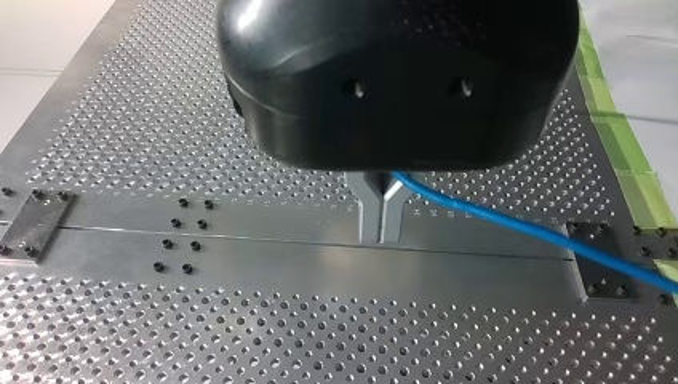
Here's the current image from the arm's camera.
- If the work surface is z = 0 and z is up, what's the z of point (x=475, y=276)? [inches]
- 0.0 inches
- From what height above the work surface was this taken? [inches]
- 17.3 inches
